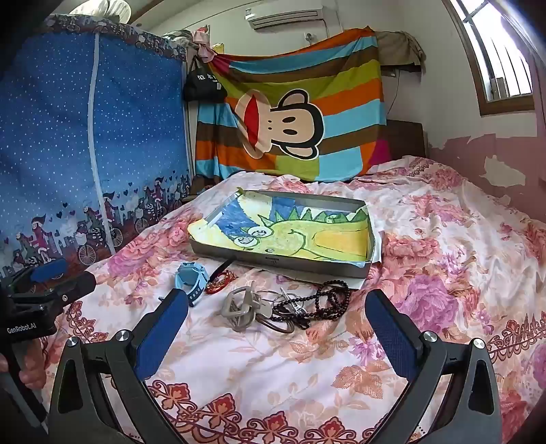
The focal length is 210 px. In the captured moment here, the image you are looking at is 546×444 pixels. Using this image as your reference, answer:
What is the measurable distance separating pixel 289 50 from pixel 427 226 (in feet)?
6.233

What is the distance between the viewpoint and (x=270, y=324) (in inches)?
9.30

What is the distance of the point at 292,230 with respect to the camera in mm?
461

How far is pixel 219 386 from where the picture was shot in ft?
0.472

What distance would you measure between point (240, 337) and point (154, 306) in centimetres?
15.3

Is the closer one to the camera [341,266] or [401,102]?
[341,266]

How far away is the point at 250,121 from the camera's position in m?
1.469

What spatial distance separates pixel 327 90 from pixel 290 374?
1.849 metres

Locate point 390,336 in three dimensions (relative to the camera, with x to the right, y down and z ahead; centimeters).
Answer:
(4.9, 4.4, 7.0)

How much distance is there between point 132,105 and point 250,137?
87.5cm

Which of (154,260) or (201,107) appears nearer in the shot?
(154,260)

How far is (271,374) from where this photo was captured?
0.521 ft

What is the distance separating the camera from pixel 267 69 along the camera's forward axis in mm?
1382

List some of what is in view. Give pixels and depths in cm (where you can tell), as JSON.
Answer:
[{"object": "dark bead string", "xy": [333, 299]}, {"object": "light blue watch", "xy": [191, 278], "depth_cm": 32.1}, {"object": "blue dotted fabric wardrobe", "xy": [89, 147]}, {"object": "shallow grey tray", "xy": [283, 265], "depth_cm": 35.5}, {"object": "red bead bracelet", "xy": [220, 282]}, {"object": "striped monkey blanket", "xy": [293, 116], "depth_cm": 150.2}]

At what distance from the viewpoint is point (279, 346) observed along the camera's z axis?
0.669 feet

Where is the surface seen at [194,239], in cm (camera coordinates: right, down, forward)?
(-16.1, 1.9, 40.1)

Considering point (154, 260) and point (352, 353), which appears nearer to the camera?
point (352, 353)

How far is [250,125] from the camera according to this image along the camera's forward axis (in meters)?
1.459
